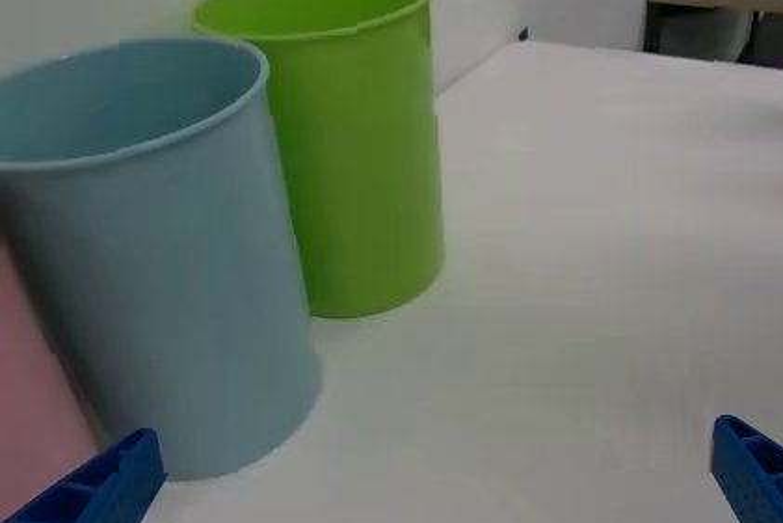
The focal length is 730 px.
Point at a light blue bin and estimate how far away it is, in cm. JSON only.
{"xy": [153, 220], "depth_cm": 34.2}
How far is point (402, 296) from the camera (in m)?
0.566
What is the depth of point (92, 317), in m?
0.365
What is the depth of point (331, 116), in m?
0.461
